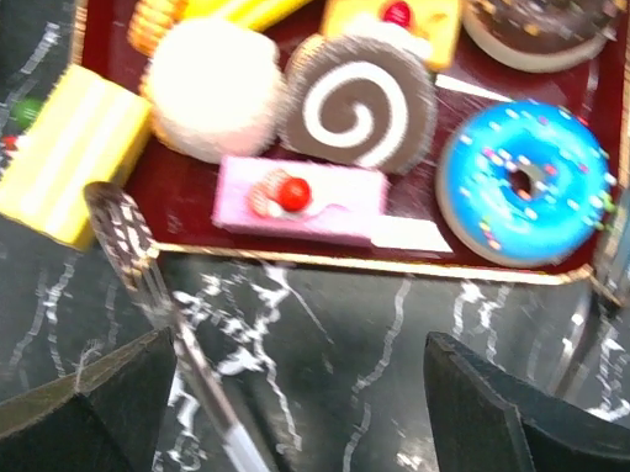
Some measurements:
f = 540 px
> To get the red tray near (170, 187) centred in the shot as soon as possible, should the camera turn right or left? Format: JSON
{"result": "left"}
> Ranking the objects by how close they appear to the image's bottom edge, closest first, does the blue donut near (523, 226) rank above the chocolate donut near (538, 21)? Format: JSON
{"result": "yes"}
